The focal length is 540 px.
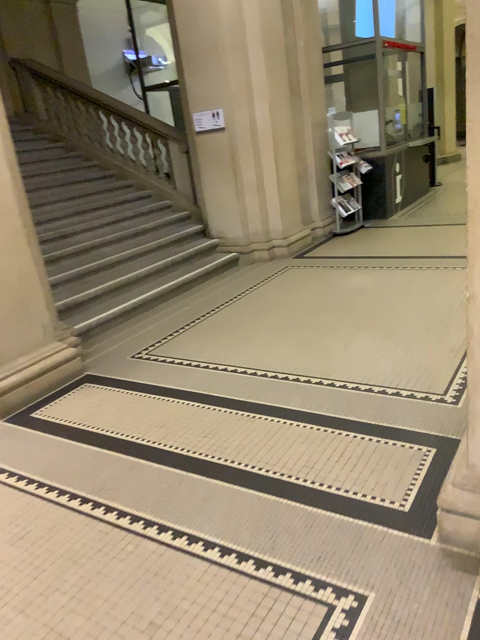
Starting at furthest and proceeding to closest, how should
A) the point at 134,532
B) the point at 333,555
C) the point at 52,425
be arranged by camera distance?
1. the point at 52,425
2. the point at 134,532
3. the point at 333,555

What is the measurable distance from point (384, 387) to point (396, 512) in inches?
43.2

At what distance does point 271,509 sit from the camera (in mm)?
2320

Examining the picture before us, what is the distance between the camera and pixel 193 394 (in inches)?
139

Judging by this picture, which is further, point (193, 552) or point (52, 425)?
point (52, 425)

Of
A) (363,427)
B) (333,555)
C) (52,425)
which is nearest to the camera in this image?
(333,555)

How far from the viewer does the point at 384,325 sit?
408 centimetres

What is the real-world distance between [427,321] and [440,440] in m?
1.60

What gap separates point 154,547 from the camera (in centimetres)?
220

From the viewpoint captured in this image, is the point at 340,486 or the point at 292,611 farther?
the point at 340,486

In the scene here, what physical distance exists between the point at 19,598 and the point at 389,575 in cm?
137

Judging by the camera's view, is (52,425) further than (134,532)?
Yes

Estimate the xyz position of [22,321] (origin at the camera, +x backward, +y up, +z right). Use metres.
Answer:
(-3.70, -0.01, -1.49)

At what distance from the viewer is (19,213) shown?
3629 mm

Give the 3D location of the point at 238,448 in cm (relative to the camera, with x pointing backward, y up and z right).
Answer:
(-282, -67, -1)

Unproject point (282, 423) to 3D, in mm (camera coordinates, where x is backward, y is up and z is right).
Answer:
(-3011, -572, 234)

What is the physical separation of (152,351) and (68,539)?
6.88 ft

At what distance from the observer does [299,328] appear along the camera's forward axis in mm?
4282

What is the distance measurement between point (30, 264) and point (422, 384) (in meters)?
2.68

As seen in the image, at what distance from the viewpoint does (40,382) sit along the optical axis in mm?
3764

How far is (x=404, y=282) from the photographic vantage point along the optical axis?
491 cm

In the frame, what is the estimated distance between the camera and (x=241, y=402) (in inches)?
130

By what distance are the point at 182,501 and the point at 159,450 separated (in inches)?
19.4
